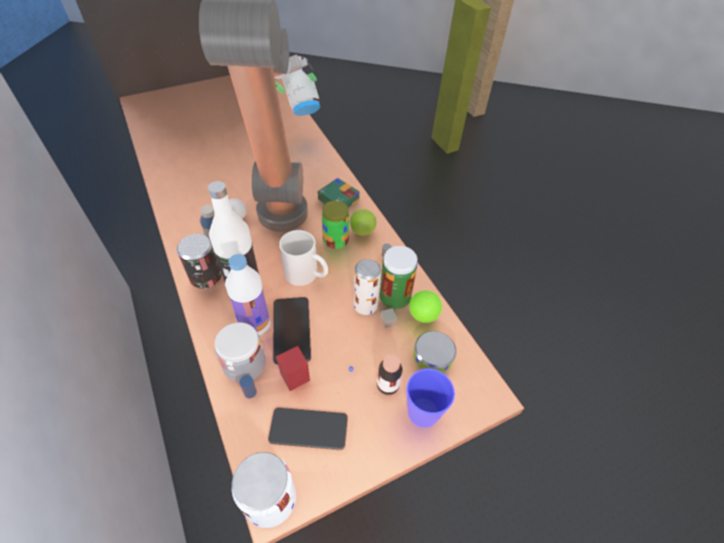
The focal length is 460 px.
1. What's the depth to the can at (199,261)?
That's 0.97m.
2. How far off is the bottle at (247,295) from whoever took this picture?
I'd estimate 0.86m.
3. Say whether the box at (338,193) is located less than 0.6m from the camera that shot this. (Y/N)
N
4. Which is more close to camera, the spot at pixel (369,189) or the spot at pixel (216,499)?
I'd say the spot at pixel (216,499).
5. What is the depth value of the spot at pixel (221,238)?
0.88m.
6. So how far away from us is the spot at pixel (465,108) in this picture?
Looks like 2.68m.
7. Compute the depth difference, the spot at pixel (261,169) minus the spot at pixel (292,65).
Just about -0.17m.
